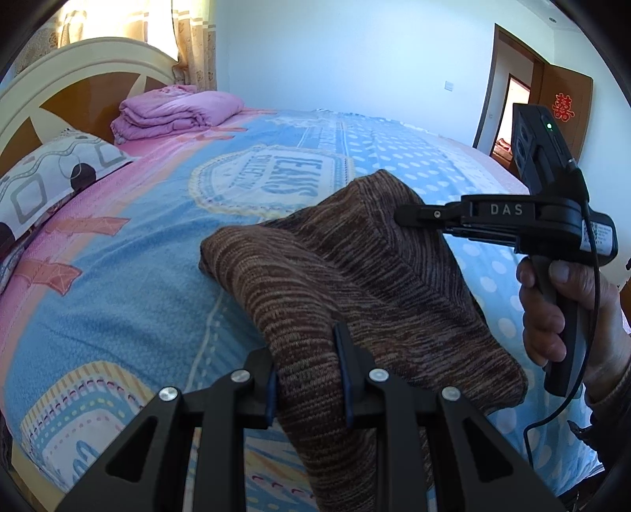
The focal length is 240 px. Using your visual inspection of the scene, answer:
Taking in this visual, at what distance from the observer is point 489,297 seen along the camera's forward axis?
249mm

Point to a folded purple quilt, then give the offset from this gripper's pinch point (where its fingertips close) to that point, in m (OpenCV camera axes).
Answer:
[173,112], offset (-0.512, -0.628, 0.537)

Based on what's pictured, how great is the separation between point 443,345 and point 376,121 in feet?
4.30

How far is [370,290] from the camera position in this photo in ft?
0.56

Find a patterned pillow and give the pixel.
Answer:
(47, 173)

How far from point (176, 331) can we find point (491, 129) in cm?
496.4

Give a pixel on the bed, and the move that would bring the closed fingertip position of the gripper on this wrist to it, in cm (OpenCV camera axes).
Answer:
(130,284), offset (-19.1, -1.8, 7.9)

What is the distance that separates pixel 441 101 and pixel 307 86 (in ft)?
4.24

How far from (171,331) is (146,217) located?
8.38 inches

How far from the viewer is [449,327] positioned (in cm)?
16.1

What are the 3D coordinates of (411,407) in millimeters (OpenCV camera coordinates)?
(30, 41, 58)

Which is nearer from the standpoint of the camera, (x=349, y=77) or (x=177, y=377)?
(x=177, y=377)

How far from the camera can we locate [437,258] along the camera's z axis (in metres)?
0.18

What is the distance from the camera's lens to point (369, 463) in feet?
0.27

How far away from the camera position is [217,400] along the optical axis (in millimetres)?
61

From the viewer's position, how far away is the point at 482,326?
163mm

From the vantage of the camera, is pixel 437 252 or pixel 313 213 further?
pixel 313 213

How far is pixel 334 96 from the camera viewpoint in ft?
5.84

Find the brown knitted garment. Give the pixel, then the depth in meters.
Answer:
(355, 299), 0.161 meters

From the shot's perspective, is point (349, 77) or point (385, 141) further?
point (349, 77)

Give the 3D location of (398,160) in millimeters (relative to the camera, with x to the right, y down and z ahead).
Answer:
(250, -301, 589)
